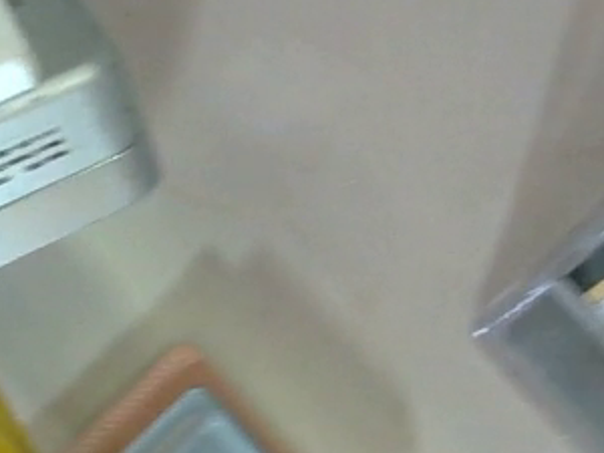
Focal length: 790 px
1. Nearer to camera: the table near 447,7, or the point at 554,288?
the point at 554,288
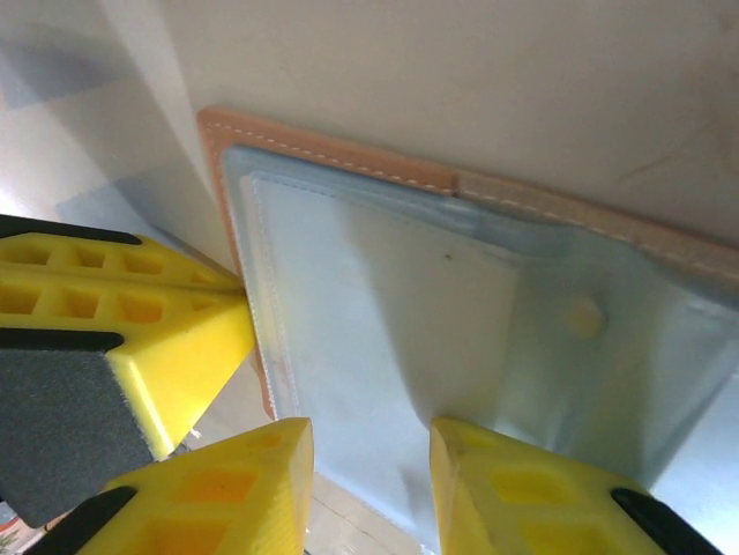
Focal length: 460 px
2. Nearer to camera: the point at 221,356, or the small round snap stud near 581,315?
the small round snap stud near 581,315
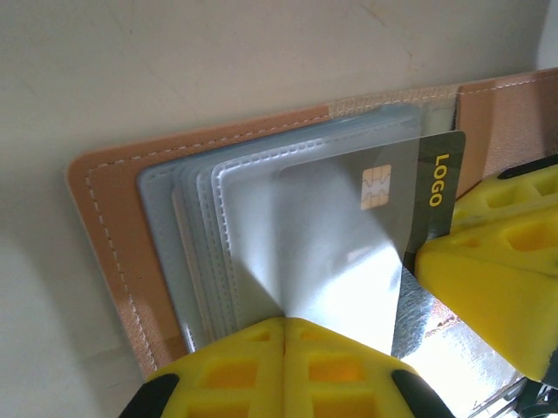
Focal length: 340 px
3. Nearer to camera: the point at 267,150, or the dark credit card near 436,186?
the point at 267,150
